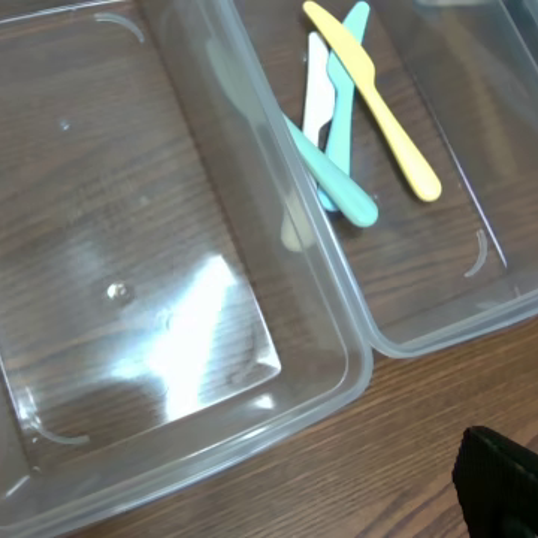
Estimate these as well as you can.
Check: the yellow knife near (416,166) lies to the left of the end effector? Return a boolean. false
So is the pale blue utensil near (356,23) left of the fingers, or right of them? right
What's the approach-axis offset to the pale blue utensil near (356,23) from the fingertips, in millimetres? roughly 344 mm
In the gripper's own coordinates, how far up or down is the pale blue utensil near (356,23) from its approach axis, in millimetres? up 80 mm
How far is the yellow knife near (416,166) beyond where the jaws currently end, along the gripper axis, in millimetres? roughly 270 mm
